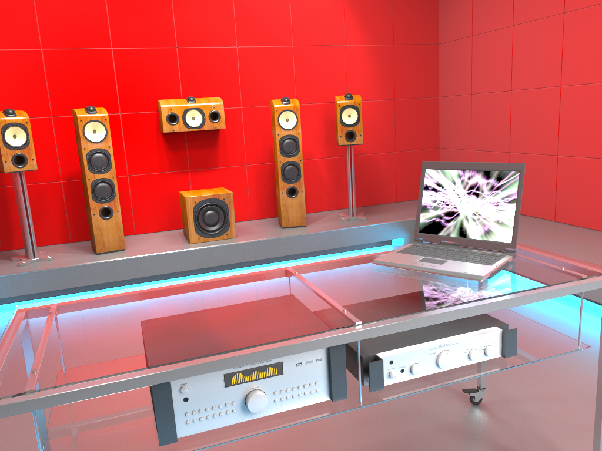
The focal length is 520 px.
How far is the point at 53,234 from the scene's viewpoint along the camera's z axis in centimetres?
416

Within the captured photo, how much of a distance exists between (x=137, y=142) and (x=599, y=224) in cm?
352

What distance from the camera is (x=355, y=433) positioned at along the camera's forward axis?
6.27 feet

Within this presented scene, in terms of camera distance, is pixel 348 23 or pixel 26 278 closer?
pixel 26 278

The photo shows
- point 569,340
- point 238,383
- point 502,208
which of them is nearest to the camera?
point 238,383

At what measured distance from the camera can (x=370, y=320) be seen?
3.87ft

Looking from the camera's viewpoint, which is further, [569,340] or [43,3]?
[43,3]

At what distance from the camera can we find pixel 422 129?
16.9 feet

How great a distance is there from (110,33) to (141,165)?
1044 mm

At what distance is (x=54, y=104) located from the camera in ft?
13.1

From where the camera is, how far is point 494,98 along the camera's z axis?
14.5ft

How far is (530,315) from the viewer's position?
9.46 feet

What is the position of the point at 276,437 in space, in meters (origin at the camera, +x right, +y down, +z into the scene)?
(-0.09, 0.78, 1.92)

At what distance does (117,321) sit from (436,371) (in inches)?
31.5

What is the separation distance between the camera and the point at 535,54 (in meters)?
3.95

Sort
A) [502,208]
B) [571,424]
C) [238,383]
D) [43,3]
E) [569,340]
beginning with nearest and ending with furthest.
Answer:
[238,383] → [569,340] → [502,208] → [571,424] → [43,3]

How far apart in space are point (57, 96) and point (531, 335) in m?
3.78

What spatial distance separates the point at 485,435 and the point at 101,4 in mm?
3910

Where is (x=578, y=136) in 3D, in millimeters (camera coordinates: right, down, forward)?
(1958, -629, 3684)

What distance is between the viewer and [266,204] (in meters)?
4.73

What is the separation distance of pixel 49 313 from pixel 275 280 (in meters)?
0.60

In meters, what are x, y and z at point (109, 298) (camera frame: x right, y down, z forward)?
(-0.53, 0.20, 1.43)

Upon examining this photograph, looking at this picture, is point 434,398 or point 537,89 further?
point 537,89
